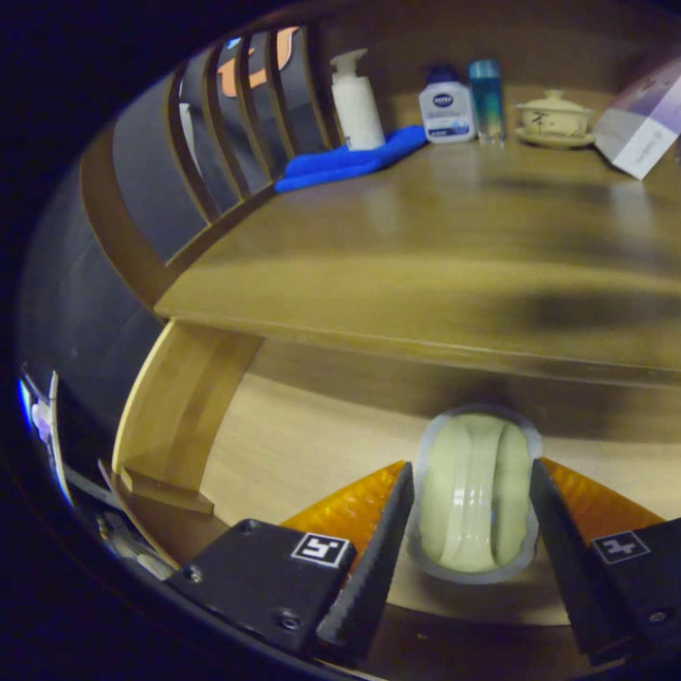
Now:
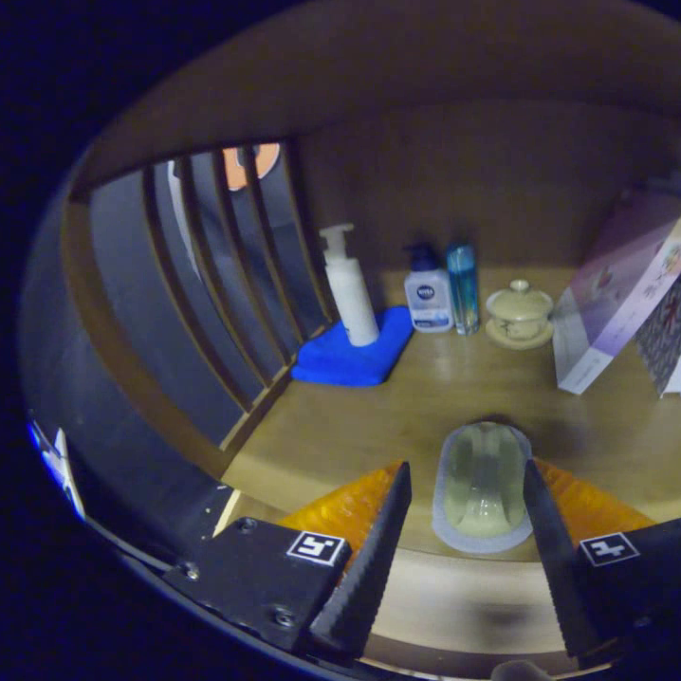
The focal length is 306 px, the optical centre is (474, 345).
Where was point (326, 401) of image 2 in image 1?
[307, 199]
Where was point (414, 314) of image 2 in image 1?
[429, 124]
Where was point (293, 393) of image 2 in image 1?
[272, 204]
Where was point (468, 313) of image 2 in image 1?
[491, 125]
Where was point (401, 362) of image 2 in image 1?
[409, 161]
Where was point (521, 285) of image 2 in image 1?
[554, 93]
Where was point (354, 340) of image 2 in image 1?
[354, 146]
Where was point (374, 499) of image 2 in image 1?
on the gripper
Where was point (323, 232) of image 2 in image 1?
[334, 60]
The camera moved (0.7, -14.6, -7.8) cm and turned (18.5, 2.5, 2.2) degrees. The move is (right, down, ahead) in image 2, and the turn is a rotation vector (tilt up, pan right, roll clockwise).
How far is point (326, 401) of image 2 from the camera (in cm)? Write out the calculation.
Same point in image 1: (307, 199)
Lens distortion: too large to triangulate
Depth ≈ 32.1 cm
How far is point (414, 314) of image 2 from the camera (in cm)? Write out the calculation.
Same point in image 1: (429, 124)
Lens distortion: too large to triangulate
Depth ≈ 41.3 cm
